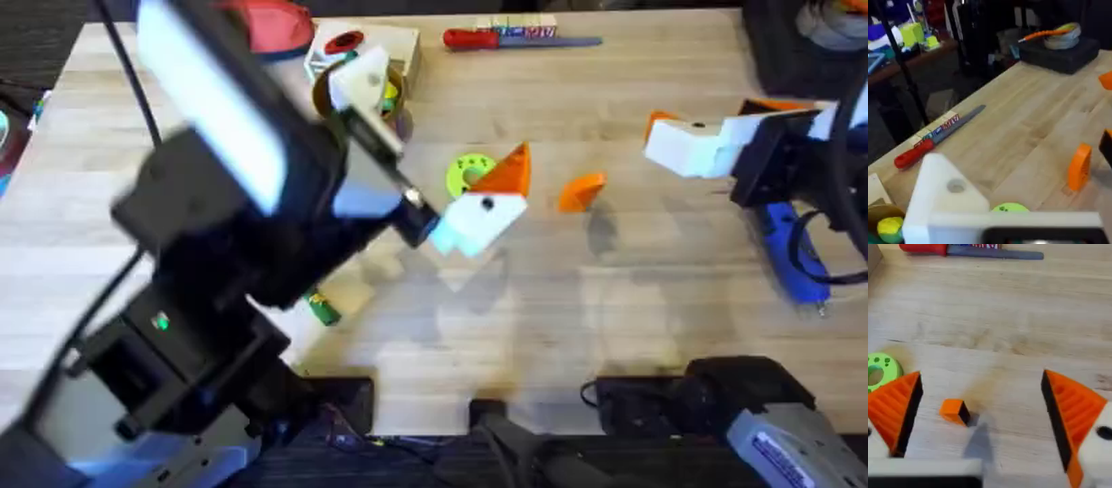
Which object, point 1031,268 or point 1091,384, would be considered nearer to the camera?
point 1091,384

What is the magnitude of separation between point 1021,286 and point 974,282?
95 millimetres

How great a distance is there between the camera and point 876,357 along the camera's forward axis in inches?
17.21

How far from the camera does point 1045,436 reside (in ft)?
1.289

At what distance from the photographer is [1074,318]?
1.556 ft

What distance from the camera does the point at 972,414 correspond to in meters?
0.410

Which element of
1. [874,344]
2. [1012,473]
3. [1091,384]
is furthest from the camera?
[874,344]

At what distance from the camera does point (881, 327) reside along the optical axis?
485 mm

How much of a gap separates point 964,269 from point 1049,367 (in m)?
0.272

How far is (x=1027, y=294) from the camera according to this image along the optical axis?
1.642 feet

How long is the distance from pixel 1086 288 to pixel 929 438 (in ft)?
1.301

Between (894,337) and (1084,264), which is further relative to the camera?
(1084,264)

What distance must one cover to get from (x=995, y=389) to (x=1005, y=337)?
101mm

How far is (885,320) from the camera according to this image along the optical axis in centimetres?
49.0

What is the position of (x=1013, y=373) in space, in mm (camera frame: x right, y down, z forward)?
(39, 13, 436)

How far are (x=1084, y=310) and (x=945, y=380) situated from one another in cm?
28.2

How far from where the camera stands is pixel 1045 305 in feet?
1.603

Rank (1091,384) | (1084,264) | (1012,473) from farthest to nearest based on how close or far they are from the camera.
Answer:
(1084,264), (1091,384), (1012,473)

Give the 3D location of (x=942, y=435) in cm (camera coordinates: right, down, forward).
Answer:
(-7.4, 10.9, 39.9)

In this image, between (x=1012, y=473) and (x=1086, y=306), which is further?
(x=1086, y=306)

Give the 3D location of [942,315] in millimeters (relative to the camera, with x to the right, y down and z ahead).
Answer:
(-92, -97, 489)

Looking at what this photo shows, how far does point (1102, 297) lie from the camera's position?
49.0 cm

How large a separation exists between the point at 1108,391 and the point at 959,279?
347 millimetres
